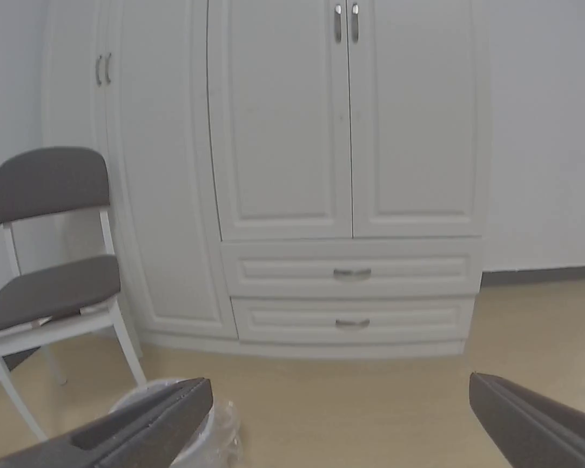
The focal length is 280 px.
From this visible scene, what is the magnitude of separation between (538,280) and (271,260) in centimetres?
149.7

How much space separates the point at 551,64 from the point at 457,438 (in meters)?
1.661

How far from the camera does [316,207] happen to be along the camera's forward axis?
784 millimetres

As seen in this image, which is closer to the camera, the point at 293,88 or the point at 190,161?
the point at 293,88

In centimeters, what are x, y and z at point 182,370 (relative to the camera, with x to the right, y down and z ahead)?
(-40.4, 48.1, 92.3)

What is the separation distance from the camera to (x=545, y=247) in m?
1.149

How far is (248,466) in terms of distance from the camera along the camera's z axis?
0.558 metres

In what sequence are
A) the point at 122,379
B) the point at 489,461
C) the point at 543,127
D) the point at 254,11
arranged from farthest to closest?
1. the point at 543,127
2. the point at 122,379
3. the point at 254,11
4. the point at 489,461

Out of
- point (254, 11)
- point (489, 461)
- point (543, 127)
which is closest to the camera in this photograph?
point (489, 461)

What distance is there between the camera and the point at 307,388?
80.4cm

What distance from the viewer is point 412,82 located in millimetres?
641

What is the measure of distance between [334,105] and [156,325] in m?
1.002

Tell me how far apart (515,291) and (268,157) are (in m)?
1.396

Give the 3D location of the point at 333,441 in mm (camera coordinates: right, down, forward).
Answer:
(89, 528, 604)

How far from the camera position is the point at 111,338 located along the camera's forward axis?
3.706ft

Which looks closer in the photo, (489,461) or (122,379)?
(489,461)

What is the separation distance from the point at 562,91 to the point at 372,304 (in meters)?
1.440

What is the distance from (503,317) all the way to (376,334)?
66.7 centimetres

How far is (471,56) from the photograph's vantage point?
22.91 inches

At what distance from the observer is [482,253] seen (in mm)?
703

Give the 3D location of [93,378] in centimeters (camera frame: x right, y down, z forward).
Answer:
(-76.5, 52.3, 87.1)

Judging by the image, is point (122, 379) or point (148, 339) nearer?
point (122, 379)

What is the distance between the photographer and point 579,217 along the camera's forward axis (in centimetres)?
105.4
